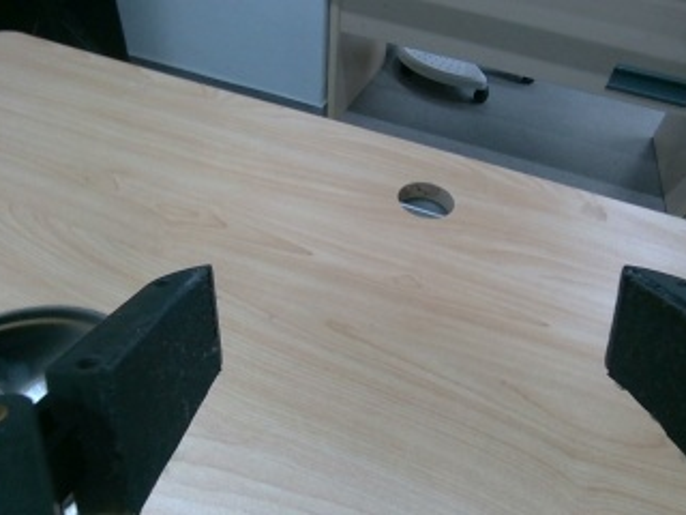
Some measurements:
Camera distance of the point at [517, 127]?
5.7 feet

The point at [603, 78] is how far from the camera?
4.0 feet

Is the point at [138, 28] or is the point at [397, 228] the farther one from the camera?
The point at [138, 28]

